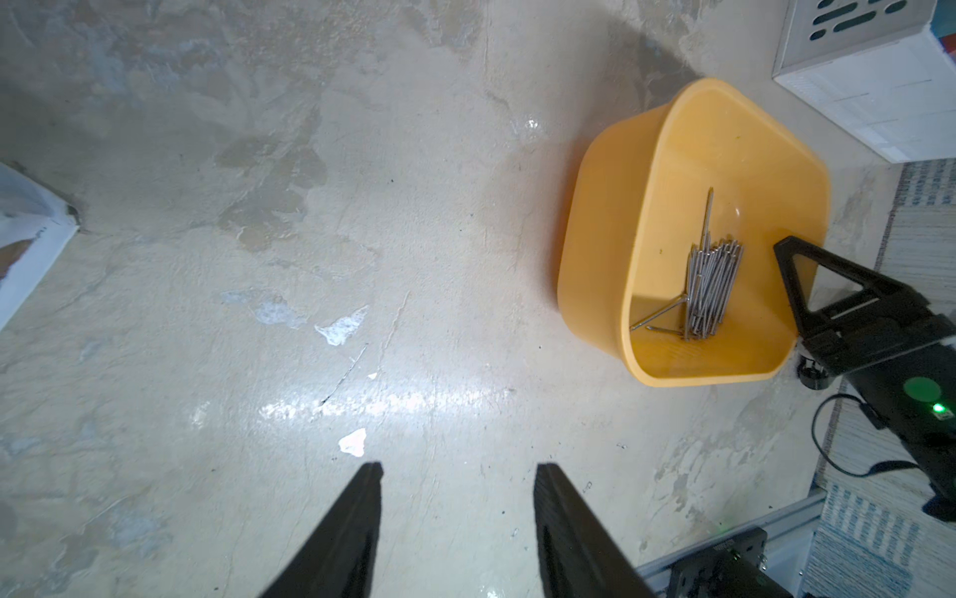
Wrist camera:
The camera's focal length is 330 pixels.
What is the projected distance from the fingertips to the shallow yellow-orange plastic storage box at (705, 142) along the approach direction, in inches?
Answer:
About 8.1 inches along the axis.
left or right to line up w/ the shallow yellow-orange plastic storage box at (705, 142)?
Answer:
Right!
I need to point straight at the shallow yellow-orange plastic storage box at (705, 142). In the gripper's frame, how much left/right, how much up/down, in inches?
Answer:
You'd move 7.1 inches to the right and 2.7 inches up.
